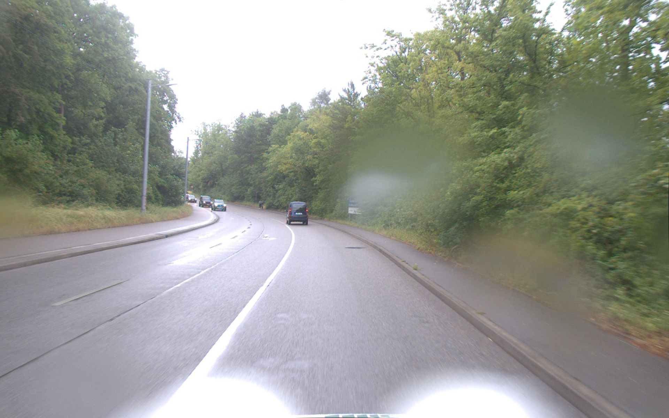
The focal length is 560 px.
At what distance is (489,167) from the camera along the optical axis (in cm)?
1478

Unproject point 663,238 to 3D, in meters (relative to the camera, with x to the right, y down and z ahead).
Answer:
(4.23, 0.41, 7.36)

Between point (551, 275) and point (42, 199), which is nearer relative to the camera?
point (551, 275)

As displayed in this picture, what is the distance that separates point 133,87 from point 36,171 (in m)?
26.8

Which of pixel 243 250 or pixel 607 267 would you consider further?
pixel 243 250

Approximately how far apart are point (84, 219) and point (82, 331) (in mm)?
19172

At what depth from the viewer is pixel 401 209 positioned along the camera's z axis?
3212 cm

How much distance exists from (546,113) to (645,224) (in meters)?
9.83

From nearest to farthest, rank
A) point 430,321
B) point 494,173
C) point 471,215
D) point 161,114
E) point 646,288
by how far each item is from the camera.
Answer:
1. point 646,288
2. point 430,321
3. point 494,173
4. point 471,215
5. point 161,114

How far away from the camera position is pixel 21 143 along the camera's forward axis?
26849 millimetres

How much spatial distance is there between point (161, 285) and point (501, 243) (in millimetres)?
8380

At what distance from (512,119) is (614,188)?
26.5 feet

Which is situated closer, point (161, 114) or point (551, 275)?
point (551, 275)

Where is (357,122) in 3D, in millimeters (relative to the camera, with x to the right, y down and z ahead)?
(1458, -6760, 47772)

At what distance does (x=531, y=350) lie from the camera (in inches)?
223

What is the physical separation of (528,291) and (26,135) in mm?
26011

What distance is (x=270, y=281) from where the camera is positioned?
11622mm

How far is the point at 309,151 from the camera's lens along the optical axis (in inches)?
2510

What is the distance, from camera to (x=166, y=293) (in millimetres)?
9810

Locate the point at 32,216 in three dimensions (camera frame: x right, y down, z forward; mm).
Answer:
(-10808, 369, 19785)

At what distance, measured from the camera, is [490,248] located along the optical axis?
14.8m

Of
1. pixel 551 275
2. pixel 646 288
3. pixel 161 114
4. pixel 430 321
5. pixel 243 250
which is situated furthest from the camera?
pixel 161 114

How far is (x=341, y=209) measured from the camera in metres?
53.0
